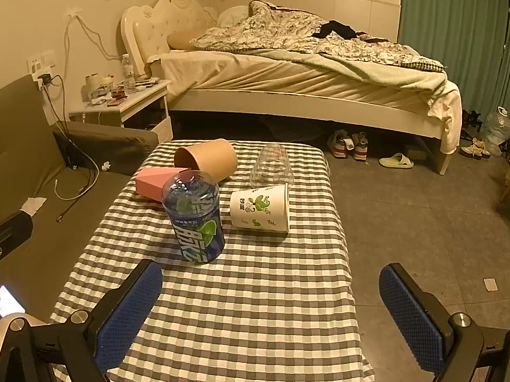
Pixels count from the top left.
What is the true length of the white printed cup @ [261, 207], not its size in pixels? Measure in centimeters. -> 8.2 centimeters
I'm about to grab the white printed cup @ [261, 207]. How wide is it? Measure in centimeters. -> 5.7 centimeters
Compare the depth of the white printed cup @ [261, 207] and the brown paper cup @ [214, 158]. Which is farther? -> the brown paper cup
